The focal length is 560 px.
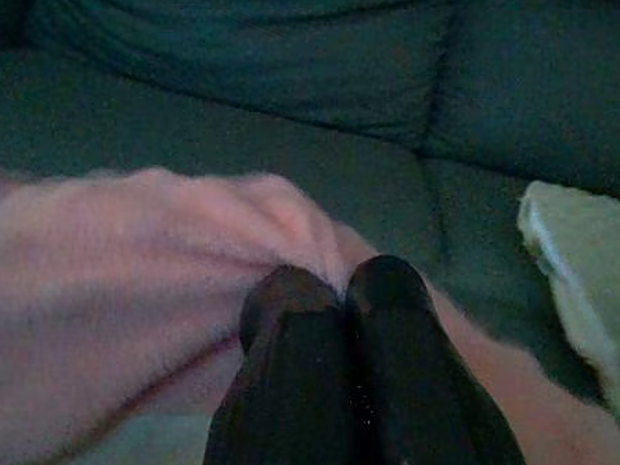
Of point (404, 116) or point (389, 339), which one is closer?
point (389, 339)

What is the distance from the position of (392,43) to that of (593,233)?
31.7cm

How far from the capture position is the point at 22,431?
0.088 meters

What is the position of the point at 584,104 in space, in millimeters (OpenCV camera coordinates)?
(317, -148, 659)

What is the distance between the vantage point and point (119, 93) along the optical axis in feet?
1.955

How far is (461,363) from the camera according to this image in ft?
0.229

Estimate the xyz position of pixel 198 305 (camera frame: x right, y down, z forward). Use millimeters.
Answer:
(-20, 13, 100)

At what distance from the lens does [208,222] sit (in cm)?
10.6

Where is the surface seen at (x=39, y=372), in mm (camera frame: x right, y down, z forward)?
(-46, 24, 93)

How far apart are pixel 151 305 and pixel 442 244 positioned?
44.7 centimetres

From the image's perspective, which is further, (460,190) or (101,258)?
(460,190)

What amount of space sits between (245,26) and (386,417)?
620 mm

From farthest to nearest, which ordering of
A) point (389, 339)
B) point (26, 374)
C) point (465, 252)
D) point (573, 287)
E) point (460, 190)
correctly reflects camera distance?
point (460, 190) > point (465, 252) > point (573, 287) > point (26, 374) > point (389, 339)

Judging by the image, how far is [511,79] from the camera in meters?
0.664

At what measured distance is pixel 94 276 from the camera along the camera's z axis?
10.0 cm

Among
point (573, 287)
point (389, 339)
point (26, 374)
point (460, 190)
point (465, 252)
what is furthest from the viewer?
point (460, 190)

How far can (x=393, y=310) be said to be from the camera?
0.251 ft

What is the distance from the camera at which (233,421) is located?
0.061 metres

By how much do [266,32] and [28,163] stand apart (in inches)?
12.08

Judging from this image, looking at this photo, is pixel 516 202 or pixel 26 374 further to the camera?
pixel 516 202

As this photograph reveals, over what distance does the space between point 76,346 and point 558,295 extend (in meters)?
0.388

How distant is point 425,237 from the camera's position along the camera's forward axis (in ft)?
1.710

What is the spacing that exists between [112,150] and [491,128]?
434 mm
